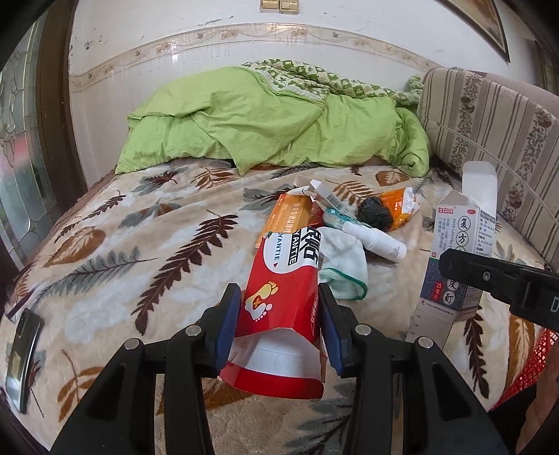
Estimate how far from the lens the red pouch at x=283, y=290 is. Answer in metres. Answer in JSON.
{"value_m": 0.10}
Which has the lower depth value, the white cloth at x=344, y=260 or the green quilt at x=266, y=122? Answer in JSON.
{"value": "white cloth"}
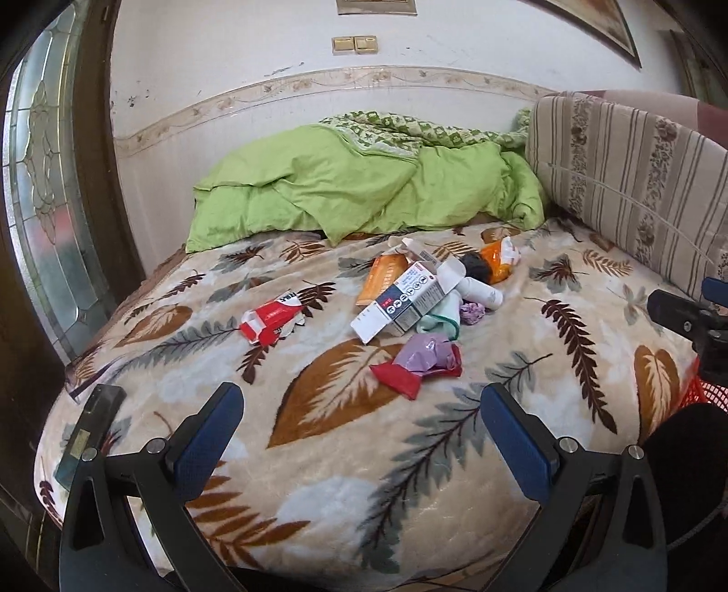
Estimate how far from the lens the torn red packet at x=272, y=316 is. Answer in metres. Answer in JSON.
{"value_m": 0.34}
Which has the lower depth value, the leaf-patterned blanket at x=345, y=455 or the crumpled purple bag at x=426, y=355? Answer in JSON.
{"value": "leaf-patterned blanket"}
